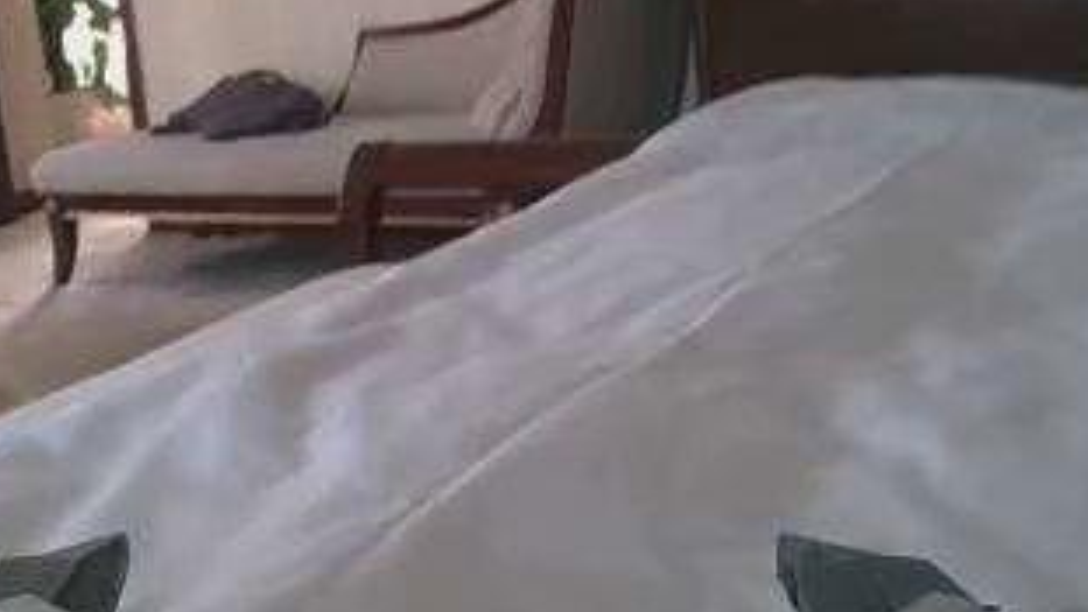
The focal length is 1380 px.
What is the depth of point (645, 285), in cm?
78.8
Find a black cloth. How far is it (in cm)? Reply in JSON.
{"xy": [253, 106], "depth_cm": 378.3}
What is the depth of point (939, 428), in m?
0.524
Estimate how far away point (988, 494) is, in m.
0.467
